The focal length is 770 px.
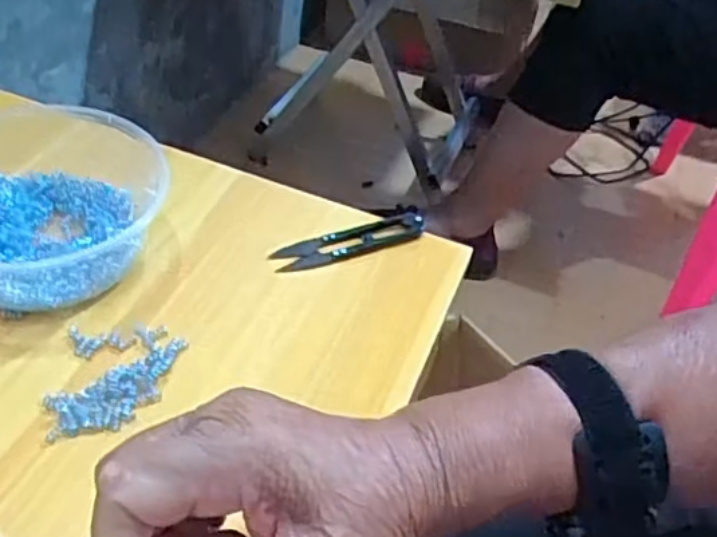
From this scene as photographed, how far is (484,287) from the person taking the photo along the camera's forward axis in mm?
1179

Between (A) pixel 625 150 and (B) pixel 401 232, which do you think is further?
(A) pixel 625 150

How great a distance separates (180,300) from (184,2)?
91.5 cm

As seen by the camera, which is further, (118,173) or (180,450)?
(118,173)

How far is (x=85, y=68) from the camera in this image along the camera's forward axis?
0.998 metres

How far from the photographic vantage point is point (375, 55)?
4.074 feet

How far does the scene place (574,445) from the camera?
0.971 feet

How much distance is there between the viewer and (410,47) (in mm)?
1554

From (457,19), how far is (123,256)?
1.257 metres

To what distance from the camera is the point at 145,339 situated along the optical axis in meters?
0.415

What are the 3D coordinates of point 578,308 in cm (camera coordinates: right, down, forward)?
(34.0, 6.2, 120.3)

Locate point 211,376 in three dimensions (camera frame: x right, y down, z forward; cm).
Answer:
(-7.8, 5.7, 40.8)

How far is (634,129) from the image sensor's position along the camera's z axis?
157.4 centimetres

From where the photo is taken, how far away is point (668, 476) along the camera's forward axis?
0.980 feet

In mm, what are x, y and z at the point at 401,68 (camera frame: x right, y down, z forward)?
(89, -418, 1598)

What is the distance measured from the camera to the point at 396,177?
1.418 metres

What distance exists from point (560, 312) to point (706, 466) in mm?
907

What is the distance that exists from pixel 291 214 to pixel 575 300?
2.683 ft

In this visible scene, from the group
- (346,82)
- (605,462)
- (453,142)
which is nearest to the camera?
(605,462)

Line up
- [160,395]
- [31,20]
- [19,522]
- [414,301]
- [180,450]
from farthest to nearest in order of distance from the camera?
[31,20]
[414,301]
[160,395]
[19,522]
[180,450]

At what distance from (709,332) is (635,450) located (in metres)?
0.059

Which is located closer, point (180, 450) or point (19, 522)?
point (180, 450)

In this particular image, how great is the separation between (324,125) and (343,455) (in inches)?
43.02
